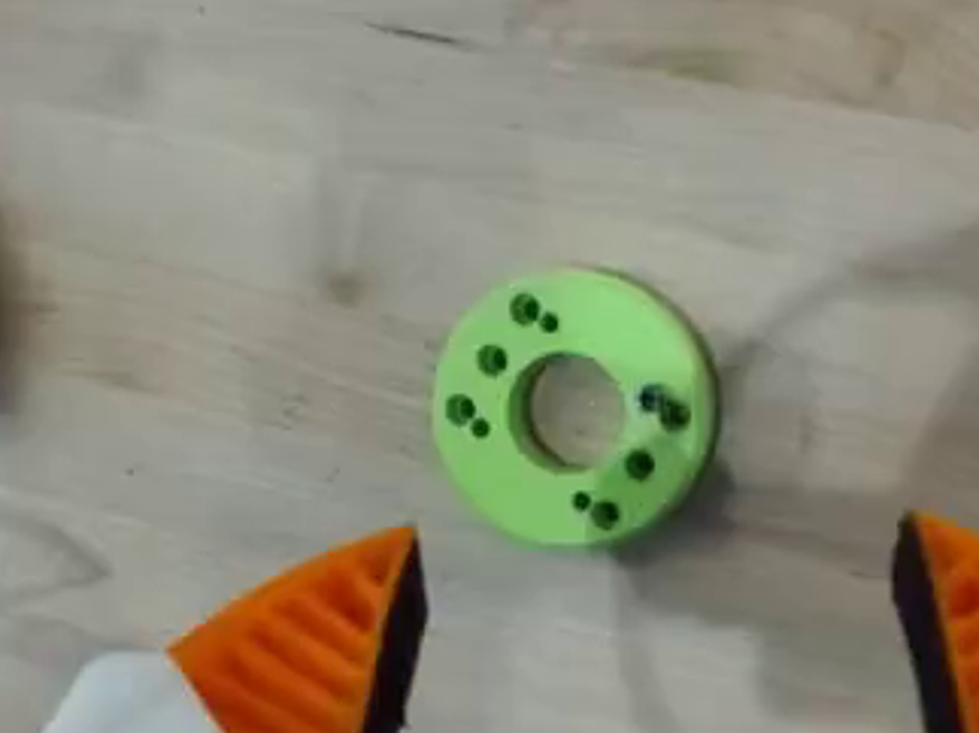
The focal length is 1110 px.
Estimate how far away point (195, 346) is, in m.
0.39
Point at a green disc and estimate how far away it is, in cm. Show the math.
Pixel: (574, 313)
Edge pixels: (431, 407), (716, 407)
Apparent span = 716 - 431 = 285 px
Actual span: about 9.0 cm
Distance = focal length * actual span / apparent span = 1110 * 9.0 / 285 = 35.1 cm
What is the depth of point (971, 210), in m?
0.33
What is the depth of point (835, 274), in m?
0.34
